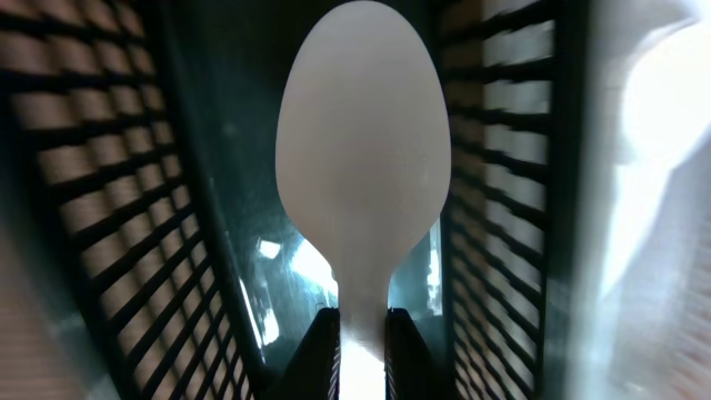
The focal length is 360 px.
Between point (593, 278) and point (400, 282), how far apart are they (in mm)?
102

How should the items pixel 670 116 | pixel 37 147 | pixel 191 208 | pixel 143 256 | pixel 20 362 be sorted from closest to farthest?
pixel 37 147 < pixel 143 256 < pixel 191 208 < pixel 670 116 < pixel 20 362

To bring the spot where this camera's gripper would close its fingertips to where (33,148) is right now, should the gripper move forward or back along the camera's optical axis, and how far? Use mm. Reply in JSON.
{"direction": "back", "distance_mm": 18}

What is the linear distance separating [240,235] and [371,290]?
0.086 m

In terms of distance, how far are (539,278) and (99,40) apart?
0.198m

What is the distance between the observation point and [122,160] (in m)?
0.102

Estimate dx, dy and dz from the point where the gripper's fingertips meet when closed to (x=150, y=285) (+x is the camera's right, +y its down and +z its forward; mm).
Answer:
(-62, -8, 14)

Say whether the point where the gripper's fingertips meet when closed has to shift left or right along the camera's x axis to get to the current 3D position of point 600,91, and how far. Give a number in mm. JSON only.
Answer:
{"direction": "right", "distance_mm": 101}

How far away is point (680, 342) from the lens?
0.201 metres

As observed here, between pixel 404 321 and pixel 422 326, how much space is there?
108 millimetres

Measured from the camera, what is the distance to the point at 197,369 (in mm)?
129

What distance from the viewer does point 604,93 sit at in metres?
0.148

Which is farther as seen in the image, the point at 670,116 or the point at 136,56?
the point at 670,116

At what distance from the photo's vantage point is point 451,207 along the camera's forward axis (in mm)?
152

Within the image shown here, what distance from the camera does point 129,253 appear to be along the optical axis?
101mm

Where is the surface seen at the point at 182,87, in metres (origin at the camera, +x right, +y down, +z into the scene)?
(-0.065, -0.042, 0.133)

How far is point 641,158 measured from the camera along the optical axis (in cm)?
16.4

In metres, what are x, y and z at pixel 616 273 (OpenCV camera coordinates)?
(0.134, 0.038, 0.186)

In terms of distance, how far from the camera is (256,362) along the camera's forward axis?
17.9cm

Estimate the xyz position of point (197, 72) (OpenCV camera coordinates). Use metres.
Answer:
(-0.060, -0.047, 0.133)

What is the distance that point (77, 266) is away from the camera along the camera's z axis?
3.41 inches

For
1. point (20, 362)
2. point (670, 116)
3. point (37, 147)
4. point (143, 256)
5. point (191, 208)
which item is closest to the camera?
point (37, 147)

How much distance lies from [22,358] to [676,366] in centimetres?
35.4

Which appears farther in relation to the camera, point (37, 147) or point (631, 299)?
point (631, 299)

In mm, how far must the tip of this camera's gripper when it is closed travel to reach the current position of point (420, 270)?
81

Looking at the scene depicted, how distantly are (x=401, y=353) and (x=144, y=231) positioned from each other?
0.282 ft

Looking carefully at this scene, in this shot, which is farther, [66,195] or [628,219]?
[628,219]
